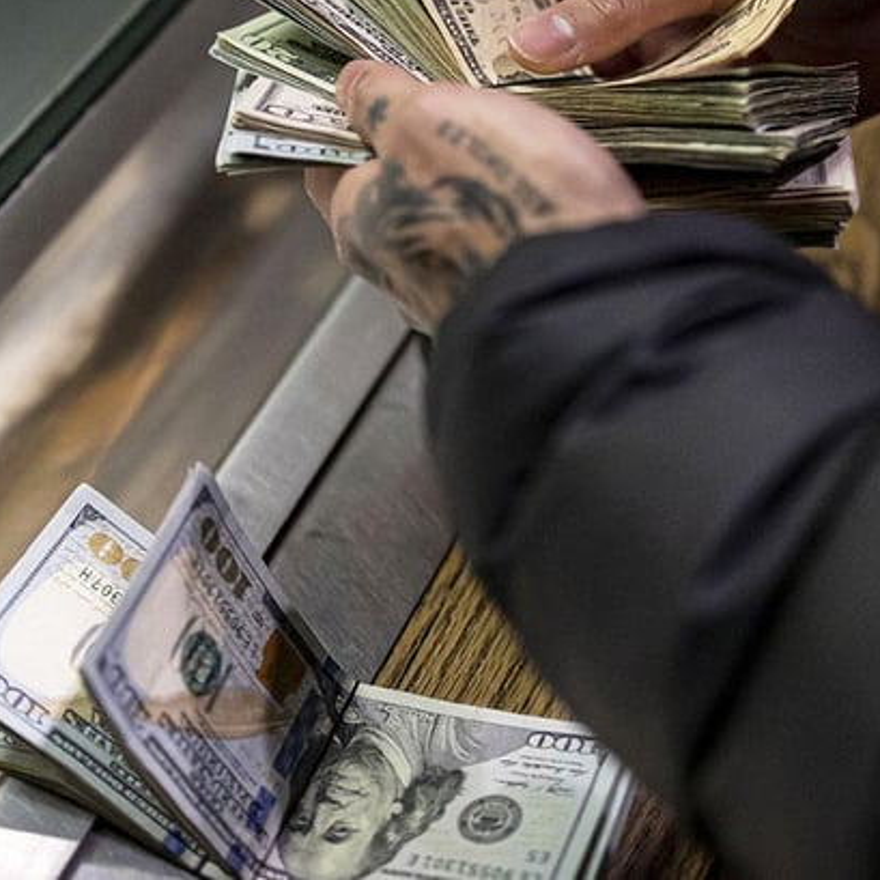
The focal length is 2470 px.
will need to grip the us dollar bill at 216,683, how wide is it 56 millimeters
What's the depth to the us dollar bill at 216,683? 586 millimeters
